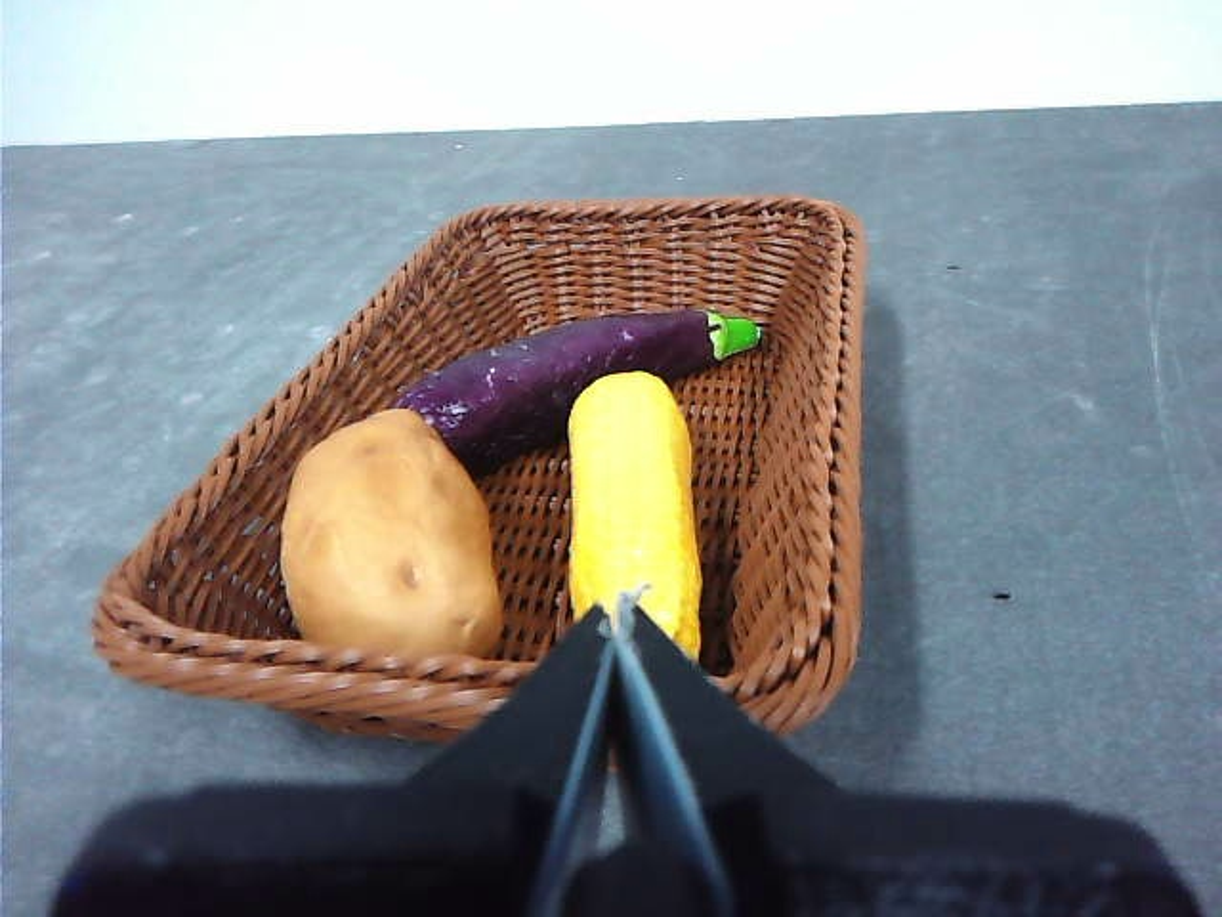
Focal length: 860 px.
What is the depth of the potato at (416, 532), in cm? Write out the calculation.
Actual span ~ 5.5 cm
Edge pixels: (284, 536), (488, 530)
Span in the image = sqrt((488 - 284)**2 + (536 - 530)**2) = 204 px
Distance from the camera = focal length * actual span / span in the image = 860 * 5.5 / 204 = 23.2 cm
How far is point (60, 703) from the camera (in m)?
0.272
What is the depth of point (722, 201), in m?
0.385
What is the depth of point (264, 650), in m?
0.195
